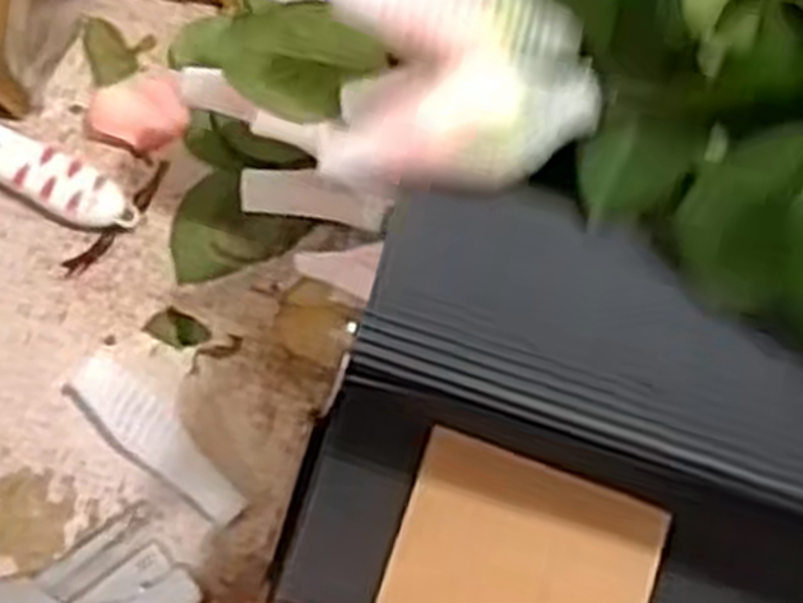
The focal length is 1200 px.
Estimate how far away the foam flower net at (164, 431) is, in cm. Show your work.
Edge pixels: (77, 369), (242, 511)
Actual size ≈ 9.4 cm
Size in the image = √((242 - 77)² + (511 - 369)²) = 218 px
Depth = focal length · actual size / size in the image = 1200 · 9.4 / 218 = 51.7 cm
